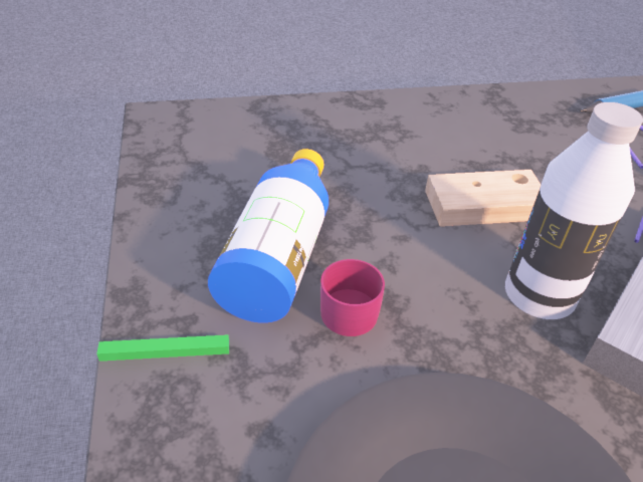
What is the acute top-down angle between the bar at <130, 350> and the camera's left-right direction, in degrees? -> 6
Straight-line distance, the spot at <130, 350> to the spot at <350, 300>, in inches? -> 6.7
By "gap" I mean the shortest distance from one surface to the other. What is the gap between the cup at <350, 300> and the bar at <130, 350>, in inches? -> 2.9
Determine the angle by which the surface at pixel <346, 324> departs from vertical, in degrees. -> 3
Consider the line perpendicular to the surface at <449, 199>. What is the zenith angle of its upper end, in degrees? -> 0
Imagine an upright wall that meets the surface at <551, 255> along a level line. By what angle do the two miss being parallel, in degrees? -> 0
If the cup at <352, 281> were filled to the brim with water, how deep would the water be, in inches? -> 1.3
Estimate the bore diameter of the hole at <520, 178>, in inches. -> 0.6
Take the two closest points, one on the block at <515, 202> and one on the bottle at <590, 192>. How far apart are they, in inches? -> 2.3
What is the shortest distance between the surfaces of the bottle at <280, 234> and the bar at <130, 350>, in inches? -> 0.9
